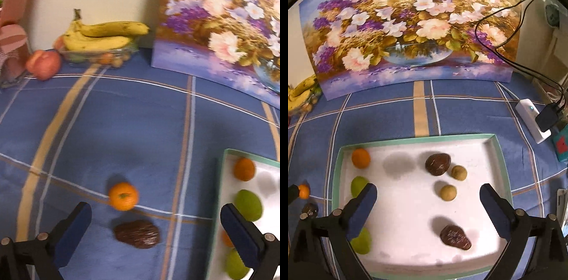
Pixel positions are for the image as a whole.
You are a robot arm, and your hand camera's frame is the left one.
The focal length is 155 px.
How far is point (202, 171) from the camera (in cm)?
22.7
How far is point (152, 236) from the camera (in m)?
0.16
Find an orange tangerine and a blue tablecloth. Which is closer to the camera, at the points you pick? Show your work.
Orange tangerine: at (124, 196), depth ≈ 17.8 cm
Blue tablecloth: at (126, 131), depth ≈ 24.0 cm
Comparison: 17.8 < 24.0
Closer to the camera: orange tangerine
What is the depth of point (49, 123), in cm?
23.4
